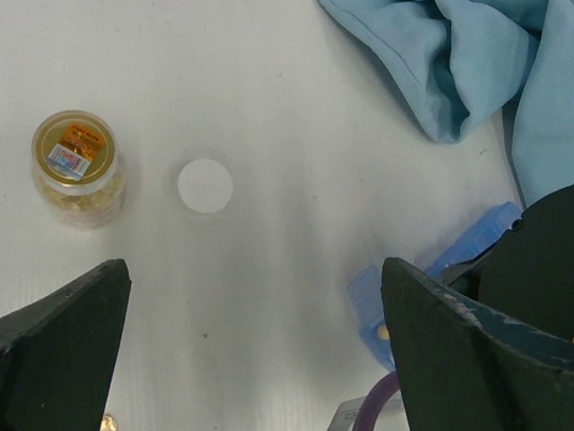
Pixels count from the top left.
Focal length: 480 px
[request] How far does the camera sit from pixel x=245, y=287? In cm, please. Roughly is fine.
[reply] 33
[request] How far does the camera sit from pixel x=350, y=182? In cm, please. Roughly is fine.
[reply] 37
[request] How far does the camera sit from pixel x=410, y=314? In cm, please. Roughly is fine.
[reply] 12
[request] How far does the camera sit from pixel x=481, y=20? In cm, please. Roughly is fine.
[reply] 39
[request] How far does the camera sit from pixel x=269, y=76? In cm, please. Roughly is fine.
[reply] 37
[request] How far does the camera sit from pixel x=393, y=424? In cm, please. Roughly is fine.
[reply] 19
